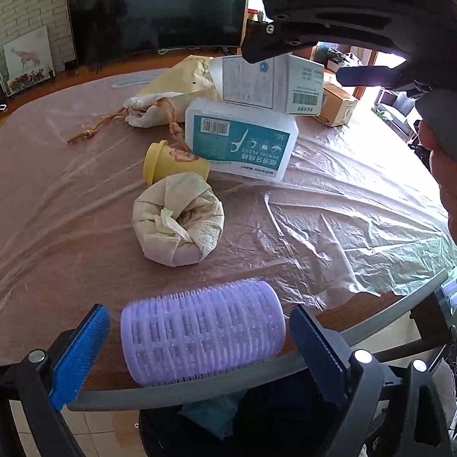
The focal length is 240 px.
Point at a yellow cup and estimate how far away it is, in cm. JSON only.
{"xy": [172, 165], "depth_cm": 14.4}
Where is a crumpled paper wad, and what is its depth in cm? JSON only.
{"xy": [179, 226], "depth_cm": 12.5}
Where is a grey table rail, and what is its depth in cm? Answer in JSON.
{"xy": [373, 326], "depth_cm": 10.2}
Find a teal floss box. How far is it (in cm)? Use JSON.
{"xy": [241, 144], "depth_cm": 15.4}
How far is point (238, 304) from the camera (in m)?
0.099
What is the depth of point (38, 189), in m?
0.170
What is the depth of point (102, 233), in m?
0.147
